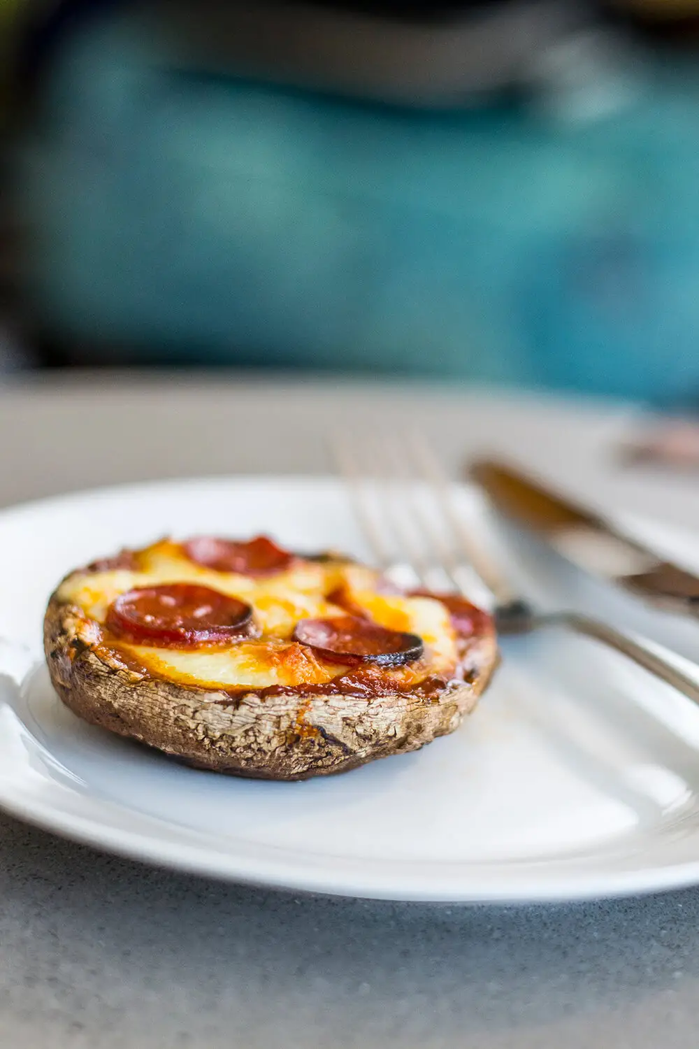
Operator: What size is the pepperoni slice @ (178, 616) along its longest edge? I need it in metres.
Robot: 0.031 m
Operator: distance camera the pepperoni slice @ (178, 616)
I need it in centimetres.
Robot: 32.9 cm
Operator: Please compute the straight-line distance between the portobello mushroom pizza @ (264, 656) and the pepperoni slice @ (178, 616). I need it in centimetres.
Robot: 2.2 cm
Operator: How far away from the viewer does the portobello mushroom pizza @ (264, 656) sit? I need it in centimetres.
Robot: 32.0 cm
